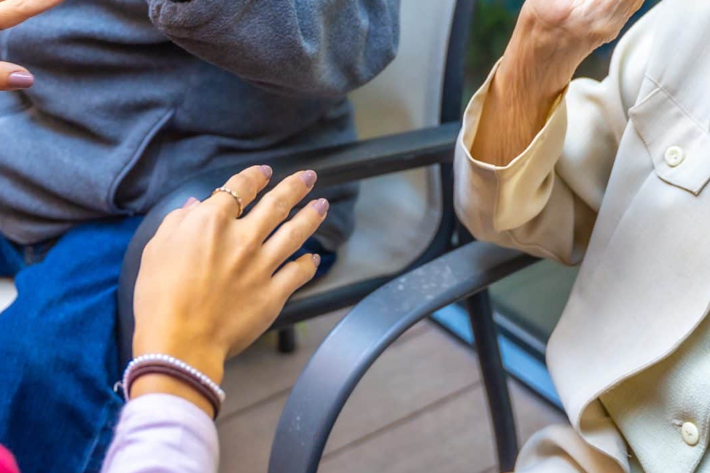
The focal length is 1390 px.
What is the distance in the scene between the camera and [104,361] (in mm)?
1748

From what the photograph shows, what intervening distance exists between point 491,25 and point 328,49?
1.11 m

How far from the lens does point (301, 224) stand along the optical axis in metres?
1.28

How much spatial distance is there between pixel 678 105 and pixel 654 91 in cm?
3

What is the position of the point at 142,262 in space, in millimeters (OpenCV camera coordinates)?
(-190, 23, 1243)

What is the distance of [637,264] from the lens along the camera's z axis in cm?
155

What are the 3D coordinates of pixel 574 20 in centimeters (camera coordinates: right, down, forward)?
(23, -23, 146)

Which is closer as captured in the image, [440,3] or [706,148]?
[706,148]

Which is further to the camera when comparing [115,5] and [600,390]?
[115,5]

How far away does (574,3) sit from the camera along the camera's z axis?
4.81 ft

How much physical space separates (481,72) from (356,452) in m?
0.83

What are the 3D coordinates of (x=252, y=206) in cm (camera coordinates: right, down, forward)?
(-13, -4, 172)

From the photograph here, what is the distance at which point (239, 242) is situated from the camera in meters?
1.23

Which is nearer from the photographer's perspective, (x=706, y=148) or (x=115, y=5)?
(x=706, y=148)

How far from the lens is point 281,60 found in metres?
1.67

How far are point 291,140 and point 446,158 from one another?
0.21 meters

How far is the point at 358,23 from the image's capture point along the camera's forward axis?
175 cm

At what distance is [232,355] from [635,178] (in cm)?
58

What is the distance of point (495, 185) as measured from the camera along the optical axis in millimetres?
1568

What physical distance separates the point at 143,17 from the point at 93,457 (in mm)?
568

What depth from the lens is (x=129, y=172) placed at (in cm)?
184
